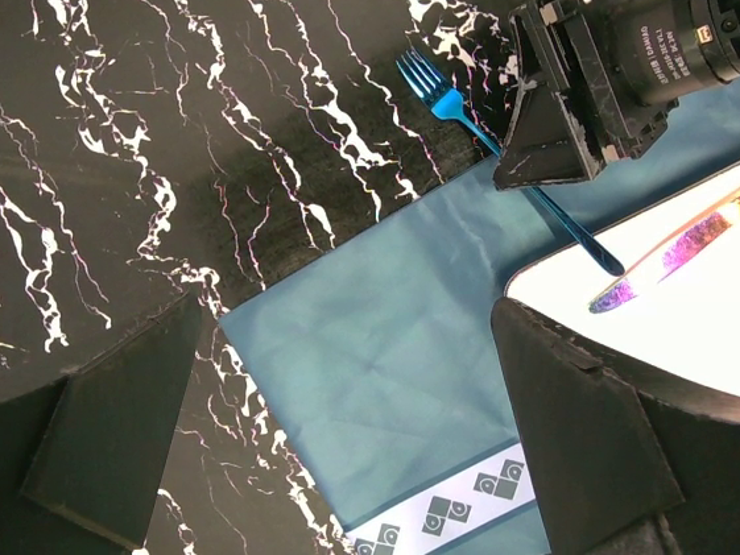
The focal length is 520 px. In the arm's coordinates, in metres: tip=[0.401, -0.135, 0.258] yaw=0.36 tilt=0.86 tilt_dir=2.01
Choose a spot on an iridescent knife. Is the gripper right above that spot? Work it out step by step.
Iridescent knife: at (718, 218)
Going straight down, the gripper lands at: (377, 267)
Gap right in the picture ≈ 0.232 m
Gap up in the picture ≈ 0.039 m
Picture right, in the arm's axes = (cos(yaw), sin(yaw)) = (cos(0.36), sin(0.36)) = (0.936, 0.352)
Picture up, in the arm's axes = (-sin(yaw), cos(yaw)) = (-0.352, 0.936)
Move = gap right · picture right + gap up · picture up = 0.232 · (0.936, 0.352) + 0.039 · (-0.352, 0.936) = (0.203, 0.118) m
Goal = tip + move = (0.401, -0.135) + (0.203, 0.118) = (0.604, -0.017) m
Distance to move = √(0.203² + 0.118²) = 0.235 m
Lined up (within 0.02 m)? 0.235 ≥ 0.02, so no
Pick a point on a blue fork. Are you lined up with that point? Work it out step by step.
Blue fork: at (425, 79)
Going straight down, the gripper lands at: (377, 267)
Gap right in the picture ≈ 0.034 m
Gap up in the picture ≈ 0.141 m
Picture right, in the arm's axes = (cos(yaw), sin(yaw)) = (cos(0.36), sin(0.36)) = (0.936, 0.352)
Picture up, in the arm's axes = (-sin(yaw), cos(yaw)) = (-0.352, 0.936)
Move = gap right · picture right + gap up · picture up = 0.034 · (0.936, 0.352) + 0.141 · (-0.352, 0.936) = (-0.018, 0.144) m
Goal = tip + move = (0.401, -0.135) + (-0.018, 0.144) = (0.383, 0.009) m
Distance to move = √((-0.018)² + 0.144²) = 0.145 m
Lined up (within 0.02 m)? 0.145 ≥ 0.02, so no
